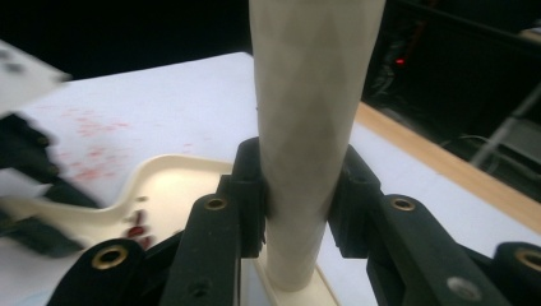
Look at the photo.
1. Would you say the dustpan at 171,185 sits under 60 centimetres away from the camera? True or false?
True
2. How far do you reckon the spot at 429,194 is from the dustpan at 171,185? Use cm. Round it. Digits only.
28
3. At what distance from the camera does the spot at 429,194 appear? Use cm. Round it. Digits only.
31
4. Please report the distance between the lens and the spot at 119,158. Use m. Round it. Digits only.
0.28
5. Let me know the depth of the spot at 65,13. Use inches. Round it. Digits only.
26
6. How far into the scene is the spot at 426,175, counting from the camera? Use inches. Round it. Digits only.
13
